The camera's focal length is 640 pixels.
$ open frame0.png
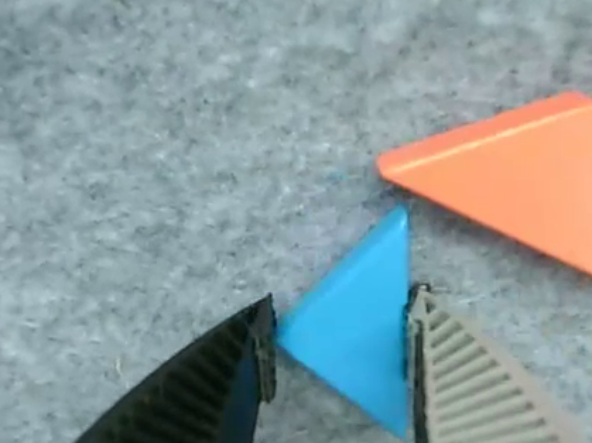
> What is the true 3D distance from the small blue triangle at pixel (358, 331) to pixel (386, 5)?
2 in
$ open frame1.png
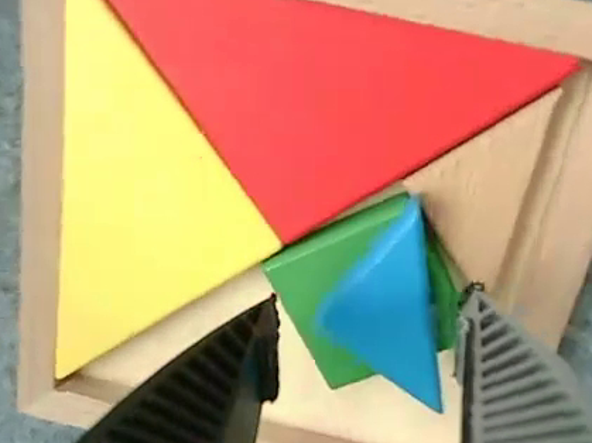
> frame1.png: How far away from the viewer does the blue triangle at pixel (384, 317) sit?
5 in
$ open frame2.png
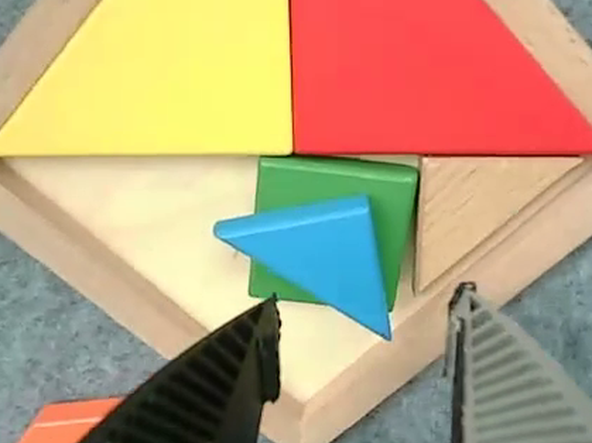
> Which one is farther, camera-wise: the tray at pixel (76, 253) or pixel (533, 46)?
the tray at pixel (76, 253)
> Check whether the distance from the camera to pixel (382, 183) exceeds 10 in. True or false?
false
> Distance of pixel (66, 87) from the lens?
5 in
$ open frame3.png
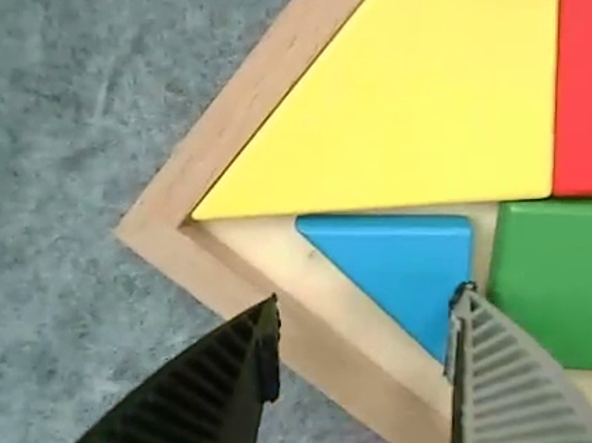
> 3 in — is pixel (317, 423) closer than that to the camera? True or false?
false
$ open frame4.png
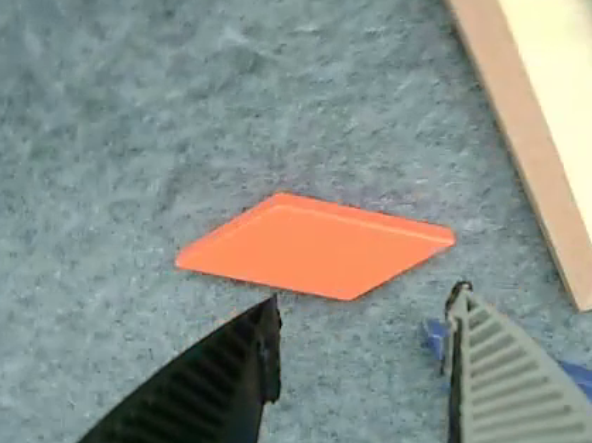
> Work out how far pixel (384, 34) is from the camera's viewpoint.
6 in
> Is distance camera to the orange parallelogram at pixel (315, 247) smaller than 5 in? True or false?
false
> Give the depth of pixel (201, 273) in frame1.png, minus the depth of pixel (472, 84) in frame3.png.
1 in
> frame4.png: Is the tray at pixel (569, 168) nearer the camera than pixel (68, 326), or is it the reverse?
the tray at pixel (569, 168)
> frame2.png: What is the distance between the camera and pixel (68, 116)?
5 in
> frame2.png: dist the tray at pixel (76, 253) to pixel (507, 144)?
4 in
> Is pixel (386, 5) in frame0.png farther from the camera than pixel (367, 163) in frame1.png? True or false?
false
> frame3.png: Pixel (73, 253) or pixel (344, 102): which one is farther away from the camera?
pixel (73, 253)
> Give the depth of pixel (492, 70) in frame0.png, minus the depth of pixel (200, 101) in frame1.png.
-1 in
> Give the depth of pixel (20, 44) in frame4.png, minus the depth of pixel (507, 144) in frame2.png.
1 in
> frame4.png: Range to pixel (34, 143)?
7 in
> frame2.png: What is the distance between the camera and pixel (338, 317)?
6 in
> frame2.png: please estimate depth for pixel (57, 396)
7 in
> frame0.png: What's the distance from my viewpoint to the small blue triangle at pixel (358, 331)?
5 in
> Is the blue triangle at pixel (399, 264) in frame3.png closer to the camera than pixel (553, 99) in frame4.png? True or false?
true
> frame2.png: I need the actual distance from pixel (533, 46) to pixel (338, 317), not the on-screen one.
3 in
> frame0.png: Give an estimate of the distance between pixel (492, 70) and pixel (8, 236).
4 in
